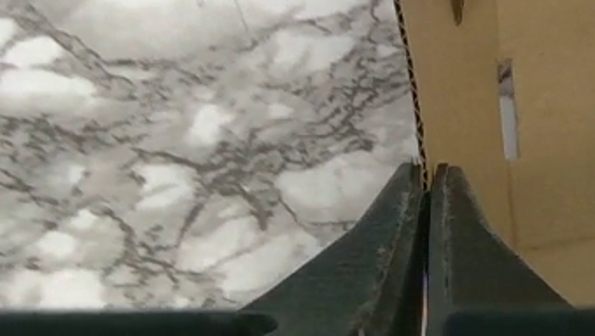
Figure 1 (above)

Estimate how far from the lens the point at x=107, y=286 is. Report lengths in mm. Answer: 259
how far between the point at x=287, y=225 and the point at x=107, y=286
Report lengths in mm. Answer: 57
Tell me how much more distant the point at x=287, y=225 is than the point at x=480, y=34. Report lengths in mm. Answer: 47
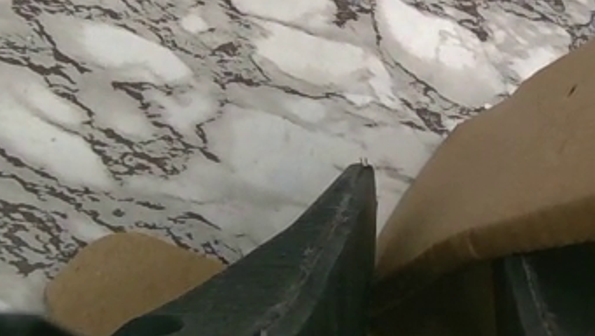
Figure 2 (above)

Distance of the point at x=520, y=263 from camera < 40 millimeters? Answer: no
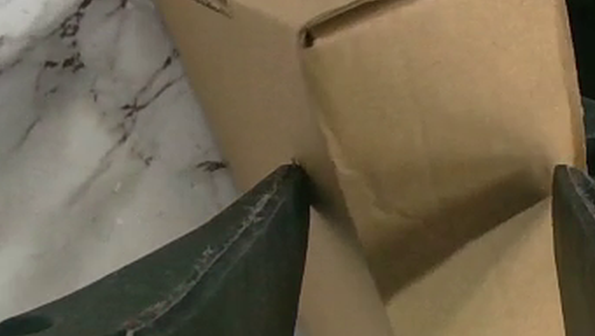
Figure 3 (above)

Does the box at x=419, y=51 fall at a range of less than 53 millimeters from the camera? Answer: no
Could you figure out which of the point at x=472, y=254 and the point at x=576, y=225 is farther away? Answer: point at x=472, y=254
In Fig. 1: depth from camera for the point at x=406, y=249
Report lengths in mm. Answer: 102
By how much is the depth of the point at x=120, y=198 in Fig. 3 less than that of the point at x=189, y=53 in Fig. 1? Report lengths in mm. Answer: 59
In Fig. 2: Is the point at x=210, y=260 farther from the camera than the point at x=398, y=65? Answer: no
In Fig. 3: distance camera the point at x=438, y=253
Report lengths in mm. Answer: 143
